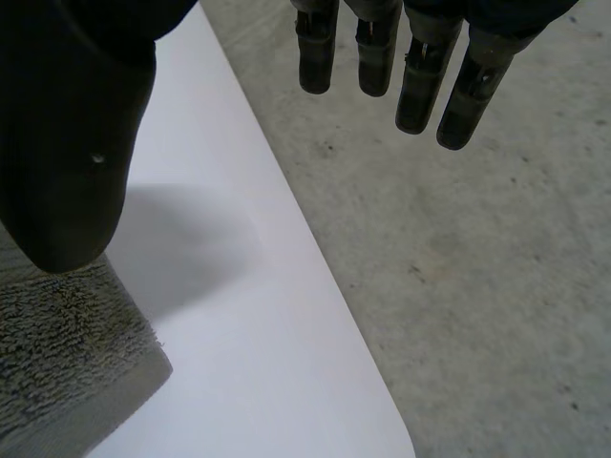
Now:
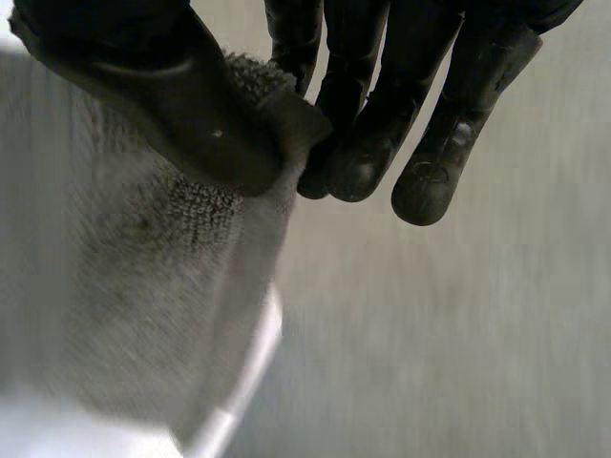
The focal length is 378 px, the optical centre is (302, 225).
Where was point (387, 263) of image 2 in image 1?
[553, 398]
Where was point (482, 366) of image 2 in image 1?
out of view
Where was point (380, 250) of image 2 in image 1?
[543, 380]
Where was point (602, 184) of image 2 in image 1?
out of view
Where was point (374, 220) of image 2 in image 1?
[534, 343]
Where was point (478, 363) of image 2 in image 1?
out of view
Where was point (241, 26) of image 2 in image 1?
[365, 123]
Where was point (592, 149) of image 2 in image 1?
out of view
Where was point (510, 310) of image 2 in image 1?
out of view
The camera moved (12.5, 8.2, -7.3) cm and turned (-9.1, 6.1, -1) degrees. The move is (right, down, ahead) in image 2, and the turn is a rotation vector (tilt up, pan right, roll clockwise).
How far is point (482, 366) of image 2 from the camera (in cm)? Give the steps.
In image 1: out of view, so can't triangulate
Depth by eye ≈ 57.1 cm
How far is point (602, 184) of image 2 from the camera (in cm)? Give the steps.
In image 1: out of view, so can't triangulate
Depth by eye ≈ 53.6 cm
